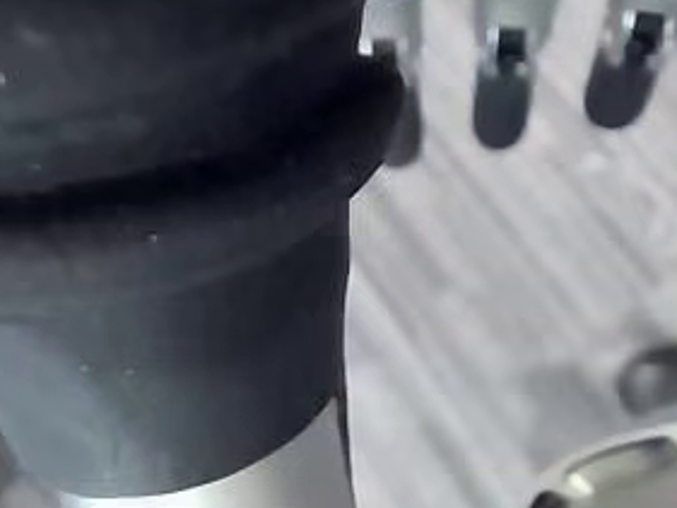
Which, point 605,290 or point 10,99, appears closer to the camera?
point 10,99

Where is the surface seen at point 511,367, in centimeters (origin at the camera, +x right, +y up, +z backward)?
(15.4, -10.0, -62.9)

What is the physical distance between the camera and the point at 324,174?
2.40 inches

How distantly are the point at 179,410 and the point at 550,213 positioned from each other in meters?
0.598

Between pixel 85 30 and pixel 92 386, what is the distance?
32 mm

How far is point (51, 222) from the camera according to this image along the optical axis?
0.056 m

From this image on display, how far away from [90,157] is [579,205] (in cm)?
60.9

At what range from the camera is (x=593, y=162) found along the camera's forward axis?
0.617m

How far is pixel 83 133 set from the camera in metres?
0.053

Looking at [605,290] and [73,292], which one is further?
[605,290]

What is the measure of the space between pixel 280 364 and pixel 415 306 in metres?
0.610

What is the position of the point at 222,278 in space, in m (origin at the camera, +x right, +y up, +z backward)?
(-0.009, -0.002, -0.062)

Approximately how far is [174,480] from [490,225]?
0.601 meters

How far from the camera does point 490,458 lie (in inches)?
24.76

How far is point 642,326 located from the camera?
58.5cm

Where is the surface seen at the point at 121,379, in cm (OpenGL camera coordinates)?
(-1.8, -1.1, -6.6)

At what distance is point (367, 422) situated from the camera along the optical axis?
0.683m

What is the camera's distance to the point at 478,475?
2.073 feet

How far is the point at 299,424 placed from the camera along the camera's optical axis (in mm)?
76
